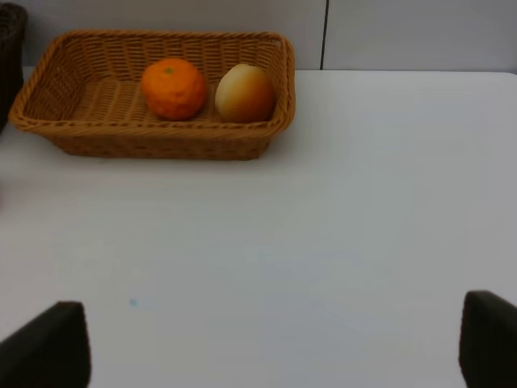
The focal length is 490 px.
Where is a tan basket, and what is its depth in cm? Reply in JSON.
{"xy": [154, 145], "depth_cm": 52.8}
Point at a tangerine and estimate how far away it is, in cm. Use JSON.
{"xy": [174, 88], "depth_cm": 55.6}
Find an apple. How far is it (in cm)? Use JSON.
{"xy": [244, 92], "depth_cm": 52.5}
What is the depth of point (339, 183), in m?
0.533
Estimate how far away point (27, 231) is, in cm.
48.9
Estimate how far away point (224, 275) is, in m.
0.450
